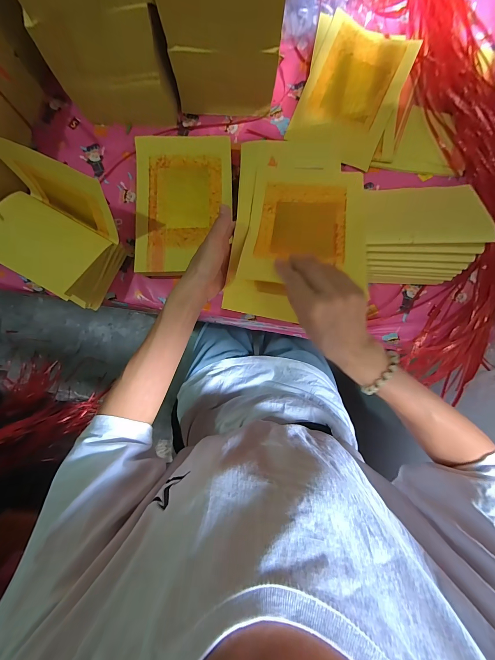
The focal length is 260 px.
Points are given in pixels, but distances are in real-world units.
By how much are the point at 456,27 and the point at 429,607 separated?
80.0 cm

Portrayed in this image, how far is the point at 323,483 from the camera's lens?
0.799ft

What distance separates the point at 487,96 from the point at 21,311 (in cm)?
164.8

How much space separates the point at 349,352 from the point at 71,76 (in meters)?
0.553

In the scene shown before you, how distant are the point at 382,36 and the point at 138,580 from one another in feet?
2.691

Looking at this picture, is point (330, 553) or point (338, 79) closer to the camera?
point (330, 553)

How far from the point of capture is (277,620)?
148 mm

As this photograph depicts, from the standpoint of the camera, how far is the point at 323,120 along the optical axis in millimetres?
473

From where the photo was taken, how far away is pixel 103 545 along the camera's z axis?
0.227m

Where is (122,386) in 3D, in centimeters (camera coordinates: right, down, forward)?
(-15.4, 7.0, 32.6)

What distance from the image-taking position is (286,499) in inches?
9.09

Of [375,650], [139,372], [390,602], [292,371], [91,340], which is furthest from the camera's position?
[91,340]

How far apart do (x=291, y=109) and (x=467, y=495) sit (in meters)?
0.619

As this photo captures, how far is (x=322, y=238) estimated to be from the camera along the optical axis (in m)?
0.369

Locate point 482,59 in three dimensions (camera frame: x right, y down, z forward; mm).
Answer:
(417, -479, 469)

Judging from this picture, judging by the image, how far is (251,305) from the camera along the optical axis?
38.2cm

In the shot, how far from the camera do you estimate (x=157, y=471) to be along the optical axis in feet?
1.090

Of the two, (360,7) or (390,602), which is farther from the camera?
(360,7)

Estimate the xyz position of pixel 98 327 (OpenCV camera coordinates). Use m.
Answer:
(-0.683, -0.012, 1.212)

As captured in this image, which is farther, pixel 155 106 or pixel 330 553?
pixel 155 106

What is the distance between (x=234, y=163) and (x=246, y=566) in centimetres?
52.0

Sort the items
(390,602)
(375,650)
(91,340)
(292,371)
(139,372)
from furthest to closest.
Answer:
(91,340) > (292,371) > (139,372) > (390,602) > (375,650)

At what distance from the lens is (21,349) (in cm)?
119.6
